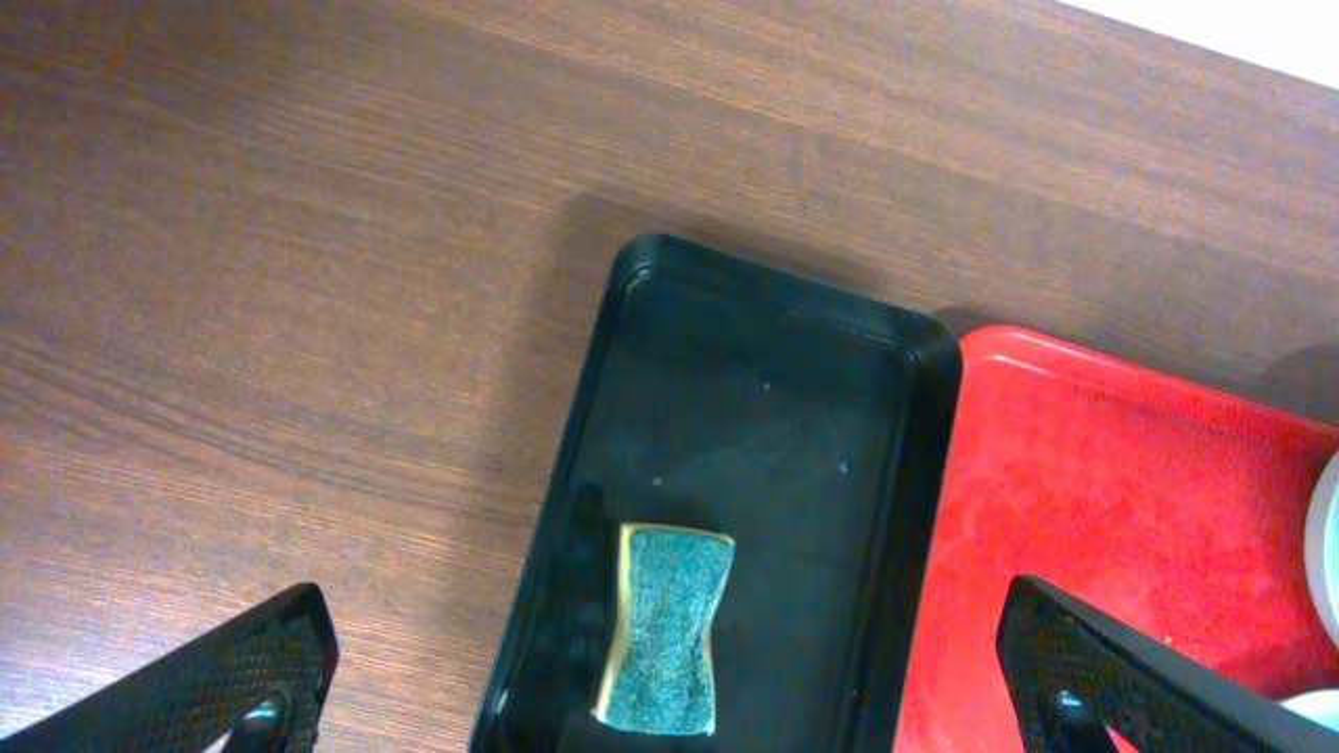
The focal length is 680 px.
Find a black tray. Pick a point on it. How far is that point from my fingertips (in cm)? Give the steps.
Where the fingertips would meet: pixel (663, 618), depth ≈ 9.5 cm
Black tray: pixel (760, 421), depth ≈ 36.7 cm
Forward = object depth − fingertip depth = 36.7 − 9.5 = 27.2 cm
Right of the fingertips ≈ 4.9 cm
Down from the fingertips ≈ -1.0 cm
Total distance = √(forward² + right² + down²) = √(27.2² + 4.9² + (-1.0)²) = 27.7 cm
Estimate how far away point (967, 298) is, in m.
0.40
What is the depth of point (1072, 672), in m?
0.08
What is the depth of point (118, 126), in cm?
35.3
